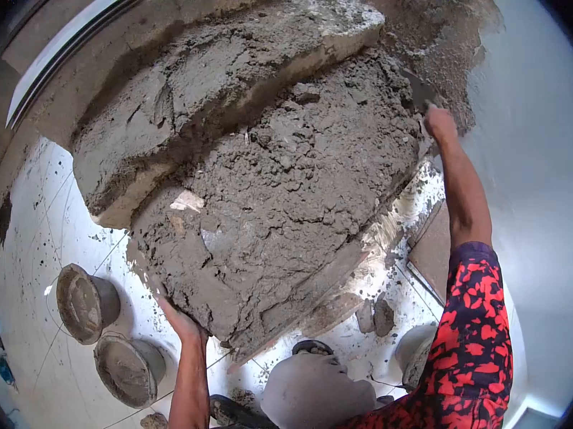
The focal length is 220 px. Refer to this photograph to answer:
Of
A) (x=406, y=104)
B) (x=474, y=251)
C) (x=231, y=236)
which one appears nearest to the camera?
(x=474, y=251)

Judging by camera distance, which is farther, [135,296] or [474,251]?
[135,296]

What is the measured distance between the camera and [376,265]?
1.965 ft

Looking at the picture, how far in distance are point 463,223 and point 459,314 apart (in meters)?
0.141

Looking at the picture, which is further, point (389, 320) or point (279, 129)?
point (389, 320)

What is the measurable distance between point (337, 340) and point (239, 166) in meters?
0.532

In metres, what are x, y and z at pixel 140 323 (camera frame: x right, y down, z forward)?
(-0.468, 0.346, 0.530)

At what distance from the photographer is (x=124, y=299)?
1.783 ft

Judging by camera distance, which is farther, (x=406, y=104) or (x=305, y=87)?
(x=406, y=104)

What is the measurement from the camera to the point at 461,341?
136 millimetres

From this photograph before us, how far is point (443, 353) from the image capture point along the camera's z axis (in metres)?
0.144

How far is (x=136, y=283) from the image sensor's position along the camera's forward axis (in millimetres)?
555

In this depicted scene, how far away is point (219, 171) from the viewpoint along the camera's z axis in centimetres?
43.6

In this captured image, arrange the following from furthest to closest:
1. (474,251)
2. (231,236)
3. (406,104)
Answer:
(406,104)
(231,236)
(474,251)

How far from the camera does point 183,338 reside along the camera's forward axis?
1.059 ft

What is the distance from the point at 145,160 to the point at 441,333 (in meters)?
0.517

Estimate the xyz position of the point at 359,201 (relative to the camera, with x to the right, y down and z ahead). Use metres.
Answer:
(0.154, -0.029, 0.450)

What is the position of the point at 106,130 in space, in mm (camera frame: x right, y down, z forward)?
(-370, -181, 318)

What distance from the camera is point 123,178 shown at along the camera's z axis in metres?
0.322

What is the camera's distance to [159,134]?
12.92 inches

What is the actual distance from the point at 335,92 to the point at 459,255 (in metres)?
0.469

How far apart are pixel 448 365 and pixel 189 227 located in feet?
1.517

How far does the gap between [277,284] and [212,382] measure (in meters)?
0.455
